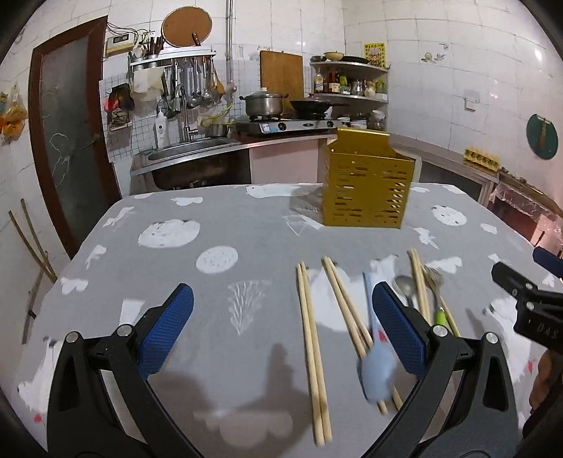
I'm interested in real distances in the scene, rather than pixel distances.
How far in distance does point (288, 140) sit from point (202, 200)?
867 millimetres

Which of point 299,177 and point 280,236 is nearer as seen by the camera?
point 280,236

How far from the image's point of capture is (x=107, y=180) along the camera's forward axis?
3.749 feet

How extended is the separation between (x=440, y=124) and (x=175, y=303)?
207.7 cm

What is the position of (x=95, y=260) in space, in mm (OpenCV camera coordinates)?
(-322, 62, 271)

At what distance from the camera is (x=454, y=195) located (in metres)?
0.504

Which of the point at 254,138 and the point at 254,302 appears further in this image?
the point at 254,138

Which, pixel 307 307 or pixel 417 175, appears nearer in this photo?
pixel 307 307

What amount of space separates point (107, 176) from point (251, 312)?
1.545 m

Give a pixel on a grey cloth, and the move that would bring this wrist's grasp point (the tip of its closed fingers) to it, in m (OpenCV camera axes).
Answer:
[218,226], offset (-0.111, -0.032, 0.245)

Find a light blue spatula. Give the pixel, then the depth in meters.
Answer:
(378,370), 0.148 meters

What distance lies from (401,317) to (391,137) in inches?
70.22

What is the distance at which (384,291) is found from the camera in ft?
0.320

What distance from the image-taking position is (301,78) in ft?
5.343

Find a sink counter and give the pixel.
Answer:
[190,148]

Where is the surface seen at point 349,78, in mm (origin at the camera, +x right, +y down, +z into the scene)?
(656, -1413, 1688)

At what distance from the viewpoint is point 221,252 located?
0.314m

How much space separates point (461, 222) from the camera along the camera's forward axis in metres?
0.375

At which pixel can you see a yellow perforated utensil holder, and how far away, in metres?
(366, 190), 0.341 metres

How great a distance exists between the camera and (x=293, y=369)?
0.545 feet

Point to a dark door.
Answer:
[67, 134]

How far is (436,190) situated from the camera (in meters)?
0.526
